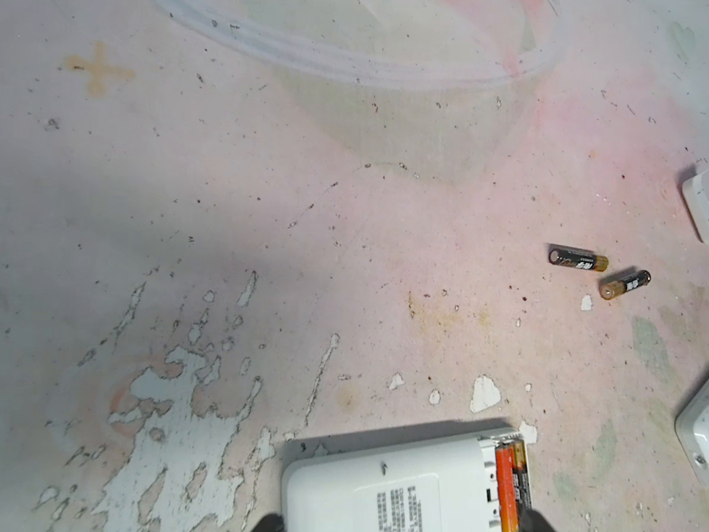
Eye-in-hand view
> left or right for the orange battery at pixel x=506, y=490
To line up with the orange battery at pixel x=506, y=490, the gripper must shift right.
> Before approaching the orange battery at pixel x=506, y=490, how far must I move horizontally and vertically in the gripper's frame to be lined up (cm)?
Aligning the claw with the orange battery at pixel x=506, y=490 in the end effector's frame takes 6 cm right and 8 cm down.
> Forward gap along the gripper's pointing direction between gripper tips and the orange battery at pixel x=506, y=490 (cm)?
For the fingertips to be even with the orange battery at pixel x=506, y=490, the arm must advance 8 cm.
